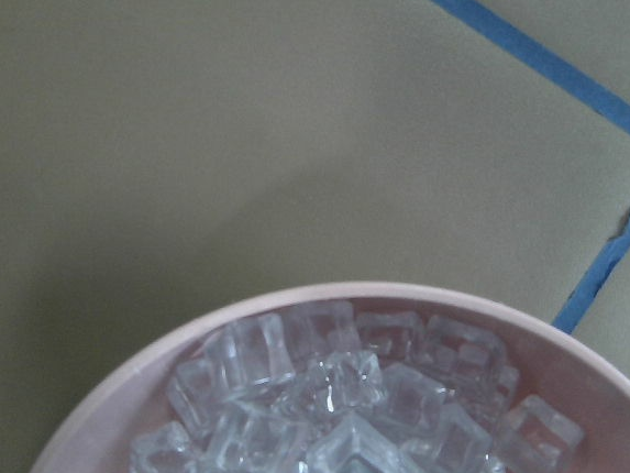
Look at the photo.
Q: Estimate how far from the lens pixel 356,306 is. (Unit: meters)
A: 0.18 meters from the camera.
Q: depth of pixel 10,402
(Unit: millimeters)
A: Around 227 millimeters.
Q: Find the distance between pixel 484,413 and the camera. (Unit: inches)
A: It's about 7 inches away.
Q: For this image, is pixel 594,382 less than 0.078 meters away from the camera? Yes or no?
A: no
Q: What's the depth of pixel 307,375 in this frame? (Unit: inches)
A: 7 inches from the camera.
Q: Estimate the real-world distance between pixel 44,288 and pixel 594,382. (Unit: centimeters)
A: Best guess: 21 centimeters.
